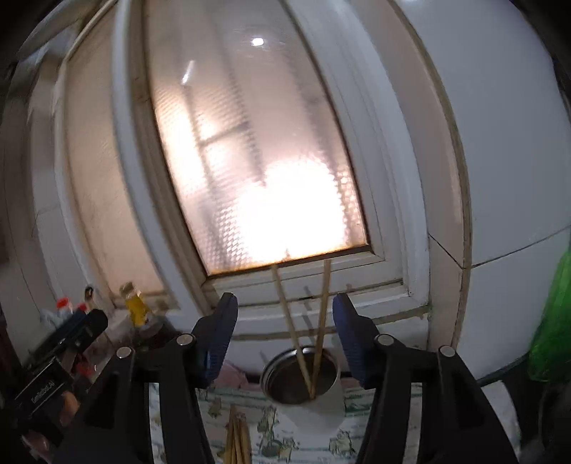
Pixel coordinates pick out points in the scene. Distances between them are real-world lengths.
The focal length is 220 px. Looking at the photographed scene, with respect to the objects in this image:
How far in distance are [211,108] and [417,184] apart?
0.34m

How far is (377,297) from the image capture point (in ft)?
0.96

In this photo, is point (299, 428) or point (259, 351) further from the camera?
point (259, 351)

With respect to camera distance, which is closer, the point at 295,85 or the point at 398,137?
the point at 398,137

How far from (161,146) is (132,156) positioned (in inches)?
3.70

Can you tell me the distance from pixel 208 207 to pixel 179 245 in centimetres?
8.7

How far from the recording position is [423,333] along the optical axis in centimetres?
26.1

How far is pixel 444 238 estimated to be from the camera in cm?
18.4

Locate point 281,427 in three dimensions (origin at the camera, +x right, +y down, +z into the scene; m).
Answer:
(-0.008, 0.274, 0.233)

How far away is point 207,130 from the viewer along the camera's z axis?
33.0 cm

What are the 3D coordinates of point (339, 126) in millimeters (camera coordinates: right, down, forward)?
(79, -170, 288)

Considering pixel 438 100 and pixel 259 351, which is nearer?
pixel 438 100

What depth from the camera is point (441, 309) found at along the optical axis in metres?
0.21

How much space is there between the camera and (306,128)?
300 millimetres

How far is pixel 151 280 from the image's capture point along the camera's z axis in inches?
15.98

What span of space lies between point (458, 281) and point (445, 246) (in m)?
0.04

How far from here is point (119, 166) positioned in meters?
0.32
